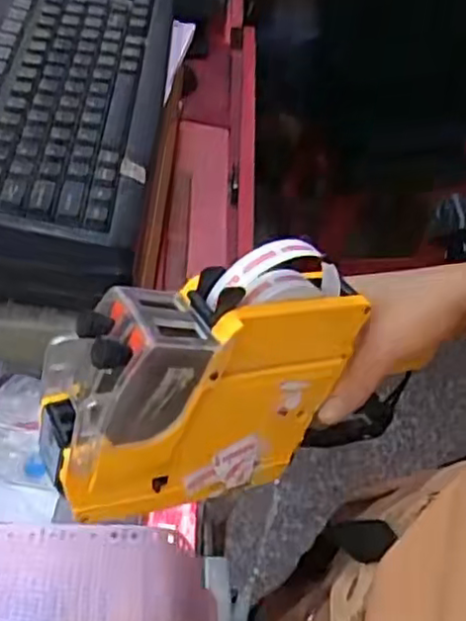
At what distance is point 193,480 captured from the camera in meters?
0.36

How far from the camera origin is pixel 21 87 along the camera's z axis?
486mm

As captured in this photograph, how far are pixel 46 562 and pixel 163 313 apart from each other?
0.19 metres

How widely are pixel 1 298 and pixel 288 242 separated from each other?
0.25 m

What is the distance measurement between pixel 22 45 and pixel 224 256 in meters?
0.48

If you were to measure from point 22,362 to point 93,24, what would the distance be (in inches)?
11.65

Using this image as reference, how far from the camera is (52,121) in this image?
1.560 feet

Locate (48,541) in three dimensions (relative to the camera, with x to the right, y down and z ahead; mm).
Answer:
(-115, 143, 411)

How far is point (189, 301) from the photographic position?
329mm

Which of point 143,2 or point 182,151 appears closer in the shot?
point 143,2

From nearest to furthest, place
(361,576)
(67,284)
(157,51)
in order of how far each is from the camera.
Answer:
(361,576) < (67,284) < (157,51)

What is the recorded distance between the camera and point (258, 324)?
322mm

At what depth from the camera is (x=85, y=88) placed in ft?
1.67

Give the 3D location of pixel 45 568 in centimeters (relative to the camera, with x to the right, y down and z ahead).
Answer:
(-11.4, 15.6, 40.1)

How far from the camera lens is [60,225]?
433mm

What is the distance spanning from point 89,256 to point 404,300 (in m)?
0.21

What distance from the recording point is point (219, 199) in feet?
2.88

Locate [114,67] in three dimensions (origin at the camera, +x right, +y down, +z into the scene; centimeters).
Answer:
(-9.8, -20.1, 53.0)

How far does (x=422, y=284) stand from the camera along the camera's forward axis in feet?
1.28

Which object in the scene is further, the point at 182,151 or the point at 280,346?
the point at 182,151

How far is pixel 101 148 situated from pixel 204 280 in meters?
0.19

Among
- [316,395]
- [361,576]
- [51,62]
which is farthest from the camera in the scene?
[51,62]

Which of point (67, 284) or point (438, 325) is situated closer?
point (438, 325)
